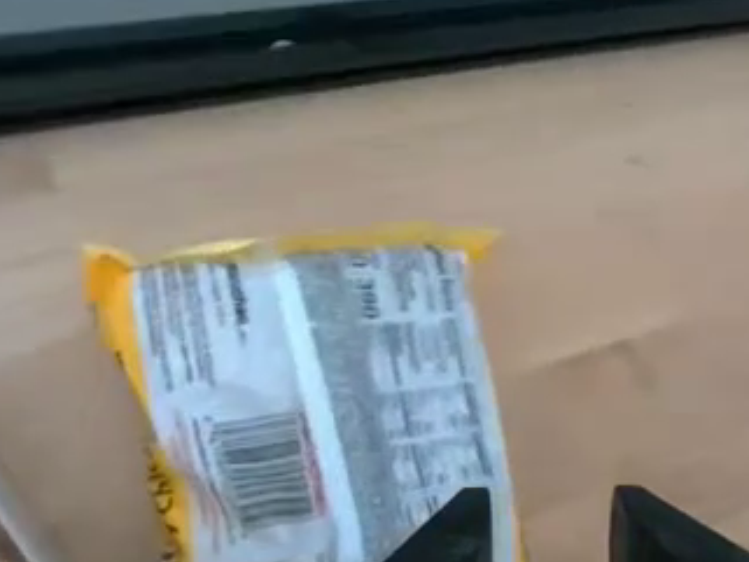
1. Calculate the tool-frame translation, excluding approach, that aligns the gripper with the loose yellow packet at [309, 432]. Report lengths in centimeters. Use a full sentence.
To center the loose yellow packet at [309, 432] on the tool axis, the gripper moves 5.9 cm left and 2.5 cm down.
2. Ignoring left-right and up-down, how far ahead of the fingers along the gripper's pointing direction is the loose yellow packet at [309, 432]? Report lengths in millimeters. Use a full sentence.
Depth-wise, along the approach, the loose yellow packet at [309, 432] lies in front of the fingers by 92 mm.
